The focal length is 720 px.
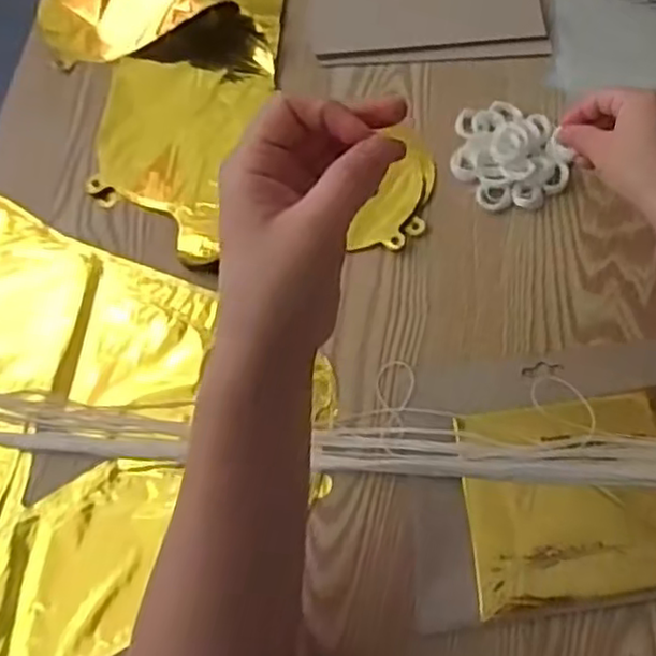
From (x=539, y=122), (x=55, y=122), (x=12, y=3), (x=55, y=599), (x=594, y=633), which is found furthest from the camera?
(x=12, y=3)

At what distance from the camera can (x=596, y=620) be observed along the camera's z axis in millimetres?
407

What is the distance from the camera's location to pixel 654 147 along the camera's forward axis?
0.399 metres

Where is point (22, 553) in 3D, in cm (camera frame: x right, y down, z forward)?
(-17.5, 13.6, 50.1)

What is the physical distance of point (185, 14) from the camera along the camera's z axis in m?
0.622

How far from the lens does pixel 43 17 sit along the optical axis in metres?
0.677

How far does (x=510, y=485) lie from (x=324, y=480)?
0.389 feet

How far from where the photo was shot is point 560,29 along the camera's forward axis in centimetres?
57.3

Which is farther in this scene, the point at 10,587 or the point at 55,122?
the point at 55,122

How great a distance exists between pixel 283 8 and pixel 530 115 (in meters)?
0.239

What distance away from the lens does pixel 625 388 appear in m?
0.455

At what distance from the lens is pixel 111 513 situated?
1.634 ft

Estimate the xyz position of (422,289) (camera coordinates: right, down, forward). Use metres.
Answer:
(0.071, -0.028, 0.514)

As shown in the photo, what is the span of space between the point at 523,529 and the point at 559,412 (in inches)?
3.07

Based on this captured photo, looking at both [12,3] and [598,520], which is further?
[12,3]

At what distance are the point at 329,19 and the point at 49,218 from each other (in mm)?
273

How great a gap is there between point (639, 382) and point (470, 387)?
0.377ft

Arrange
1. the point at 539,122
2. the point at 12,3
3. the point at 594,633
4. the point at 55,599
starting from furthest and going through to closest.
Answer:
the point at 12,3
the point at 539,122
the point at 55,599
the point at 594,633

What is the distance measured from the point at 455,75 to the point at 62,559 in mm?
443

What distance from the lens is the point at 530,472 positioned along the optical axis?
44.0 cm

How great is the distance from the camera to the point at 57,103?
2.109 feet

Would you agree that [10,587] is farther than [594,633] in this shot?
Yes

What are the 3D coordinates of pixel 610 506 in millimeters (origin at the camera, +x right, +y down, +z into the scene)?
(175, 110, 419)
